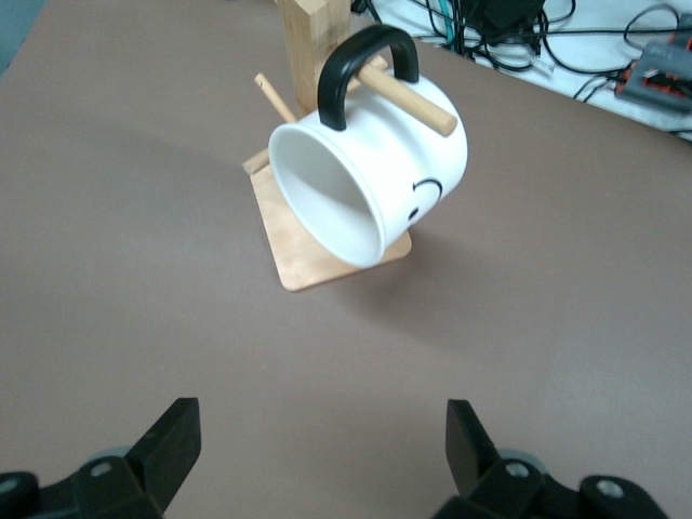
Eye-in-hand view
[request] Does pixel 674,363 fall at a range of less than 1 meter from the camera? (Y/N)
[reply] Y
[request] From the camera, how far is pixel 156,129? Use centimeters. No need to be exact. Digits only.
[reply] 53
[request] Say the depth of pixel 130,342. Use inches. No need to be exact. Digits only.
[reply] 19
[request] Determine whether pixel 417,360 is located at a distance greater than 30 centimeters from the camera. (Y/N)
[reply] Y
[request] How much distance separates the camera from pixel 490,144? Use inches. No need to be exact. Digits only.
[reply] 21
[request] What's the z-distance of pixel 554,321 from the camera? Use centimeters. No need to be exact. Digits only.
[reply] 49
